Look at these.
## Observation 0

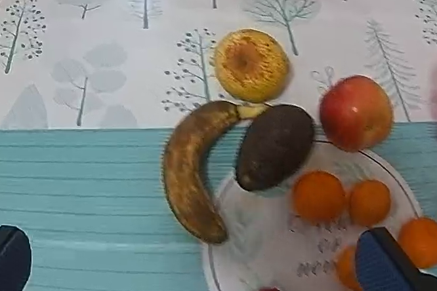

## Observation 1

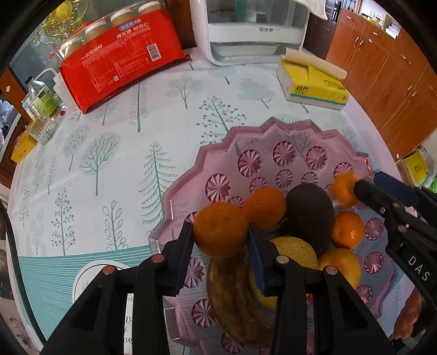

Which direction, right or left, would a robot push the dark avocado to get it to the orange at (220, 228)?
left

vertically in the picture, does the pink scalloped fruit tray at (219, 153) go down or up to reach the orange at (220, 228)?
down

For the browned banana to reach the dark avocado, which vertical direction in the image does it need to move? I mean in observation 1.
up

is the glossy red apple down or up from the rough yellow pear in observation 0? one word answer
down

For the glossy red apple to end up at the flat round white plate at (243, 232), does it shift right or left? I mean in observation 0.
left

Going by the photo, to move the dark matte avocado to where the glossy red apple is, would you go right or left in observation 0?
right

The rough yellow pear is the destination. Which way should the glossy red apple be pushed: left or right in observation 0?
left

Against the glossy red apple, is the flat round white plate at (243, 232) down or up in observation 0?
down

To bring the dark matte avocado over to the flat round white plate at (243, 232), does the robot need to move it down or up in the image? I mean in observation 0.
down

